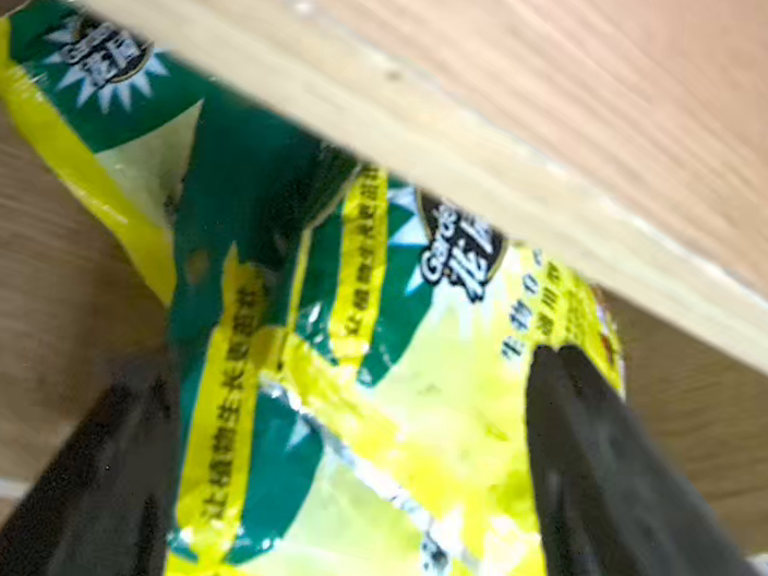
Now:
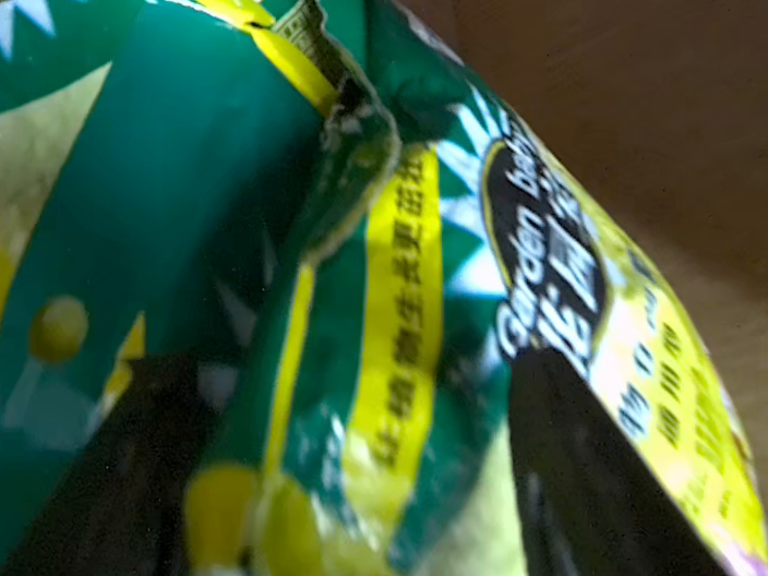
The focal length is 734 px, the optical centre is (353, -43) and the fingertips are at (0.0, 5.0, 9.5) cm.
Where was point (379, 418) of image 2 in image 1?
[348, 309]
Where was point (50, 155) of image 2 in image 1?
[155, 166]
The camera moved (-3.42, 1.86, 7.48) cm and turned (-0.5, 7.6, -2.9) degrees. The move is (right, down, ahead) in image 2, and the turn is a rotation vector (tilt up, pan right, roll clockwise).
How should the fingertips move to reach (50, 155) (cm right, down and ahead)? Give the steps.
In image 1: (155, 166)
Lens distortion: small
Without the rotation = (155, 166) rotated by (0.5, -7.6, 2.9) degrees = (36, 156)
Parallax in x = 36 − 50 = -14 px
Pixels from centre = 36 − 353 = -317 px
Depth = (focal length × move right − pixels from centre × move ahead) ÷ parallax = (734 × (-3.42) − (-317) × 7.48) ÷ (-14) = (-2510.28 − (-2371.16)) ÷ (-14) = -139.12 ÷ (-14) = 9.9 cm
Right of the camera ≈ -4.1 cm
Down from the camera ≈ 2.5 cm
From the fingertips = (right, down, depth) − fingertips = (-4.1, 2.5, 9.9) − (0.0, 5.0, 9.5) = (-4.1, -2.5, 0.4) cm
If I closed now, would that point be between the fingertips? no
